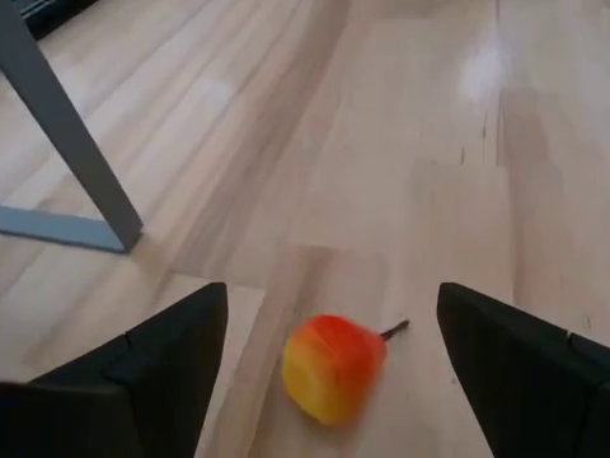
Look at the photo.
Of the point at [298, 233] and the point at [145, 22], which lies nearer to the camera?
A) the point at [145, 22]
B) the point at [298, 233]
B
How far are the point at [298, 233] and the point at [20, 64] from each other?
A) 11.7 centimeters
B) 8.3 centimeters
A
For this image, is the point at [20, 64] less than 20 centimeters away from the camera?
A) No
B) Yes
B
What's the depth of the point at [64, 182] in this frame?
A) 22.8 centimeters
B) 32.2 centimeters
A
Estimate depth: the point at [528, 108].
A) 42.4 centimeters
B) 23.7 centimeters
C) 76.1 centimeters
B
